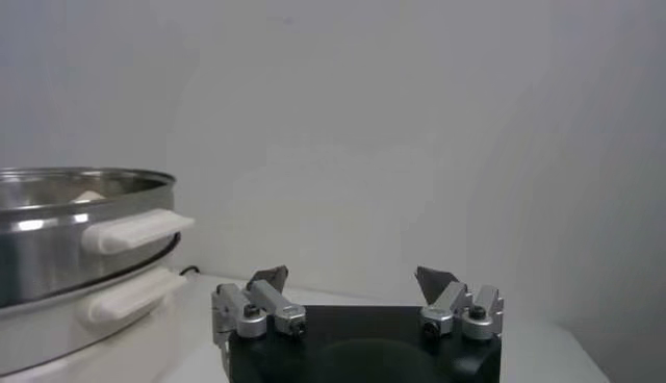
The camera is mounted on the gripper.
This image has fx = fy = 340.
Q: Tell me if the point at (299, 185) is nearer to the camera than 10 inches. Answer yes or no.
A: no
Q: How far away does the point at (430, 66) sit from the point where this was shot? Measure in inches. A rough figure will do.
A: 20
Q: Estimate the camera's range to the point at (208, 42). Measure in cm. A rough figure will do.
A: 60
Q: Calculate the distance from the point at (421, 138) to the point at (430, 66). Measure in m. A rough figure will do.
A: 0.11
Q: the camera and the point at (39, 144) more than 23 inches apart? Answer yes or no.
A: yes
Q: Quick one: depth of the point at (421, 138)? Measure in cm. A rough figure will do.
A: 53
